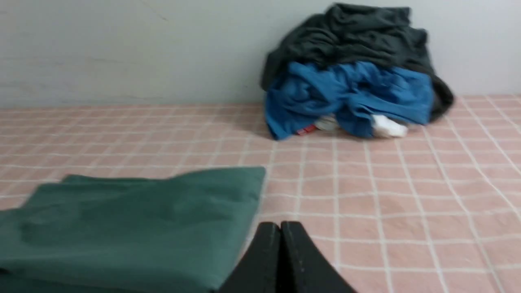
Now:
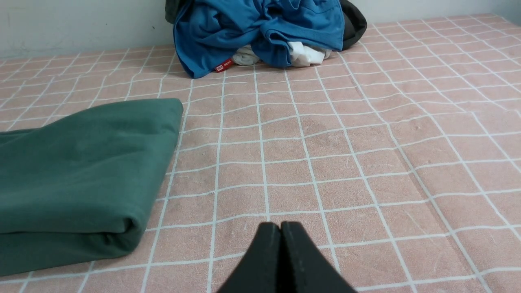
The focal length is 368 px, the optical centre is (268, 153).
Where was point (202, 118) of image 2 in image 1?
[281, 183]
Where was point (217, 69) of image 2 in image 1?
[299, 133]
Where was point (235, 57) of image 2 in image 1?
[317, 123]
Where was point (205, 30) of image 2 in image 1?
[294, 99]
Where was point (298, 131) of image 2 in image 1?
[375, 209]
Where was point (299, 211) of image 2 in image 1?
out of view
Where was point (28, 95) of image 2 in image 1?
[134, 143]
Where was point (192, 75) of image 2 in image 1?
[275, 137]
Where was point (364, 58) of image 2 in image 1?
[449, 134]
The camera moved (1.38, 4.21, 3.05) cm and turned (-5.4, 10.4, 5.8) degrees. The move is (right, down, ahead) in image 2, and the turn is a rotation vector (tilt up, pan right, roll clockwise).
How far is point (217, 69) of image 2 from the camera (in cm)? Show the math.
Match in image 1: (299, 133)
Lens distortion: small
Without the rotation = (299, 133) rotated by (5.4, -10.4, -5.8) degrees = (228, 98)
Shift in y = 98 - 69 = 29 px
Pixels from centre = 98 - 153 = -55 px
Depth = (focal length * move down - pixels from centre * move ahead) / shift = (368 * 4.21 - (-55) * 3.05) / 29 = (1549.28 - (-167.75)) / 29 = 1717.03 / 29 = 59.2 cm
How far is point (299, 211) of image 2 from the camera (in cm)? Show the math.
Match in image 1: out of view, so can't triangulate
Depth: about 32.5 cm
